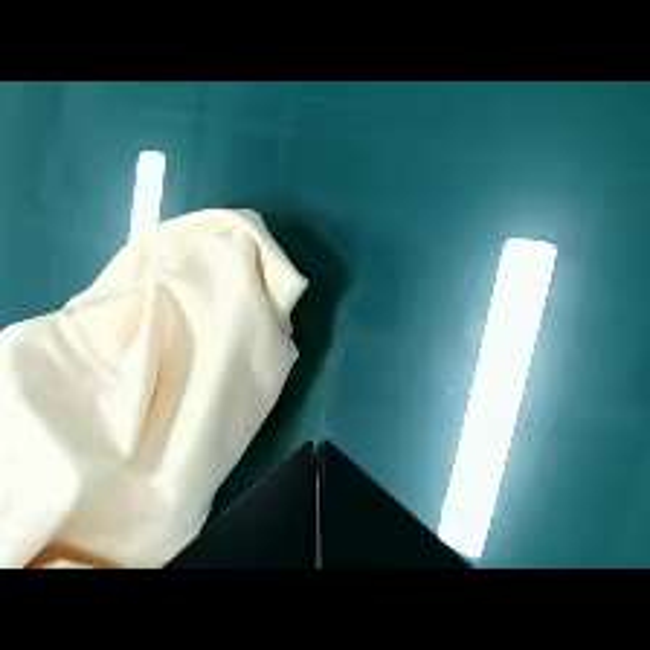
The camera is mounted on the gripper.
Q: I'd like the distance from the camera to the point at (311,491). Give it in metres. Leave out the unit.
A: 0.138
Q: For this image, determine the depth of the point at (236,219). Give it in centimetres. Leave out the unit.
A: 33.5
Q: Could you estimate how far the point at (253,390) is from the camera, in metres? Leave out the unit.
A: 0.338
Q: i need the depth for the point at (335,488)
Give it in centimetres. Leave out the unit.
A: 13.5
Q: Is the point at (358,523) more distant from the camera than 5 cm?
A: Yes.
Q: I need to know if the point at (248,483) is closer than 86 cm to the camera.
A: Yes.
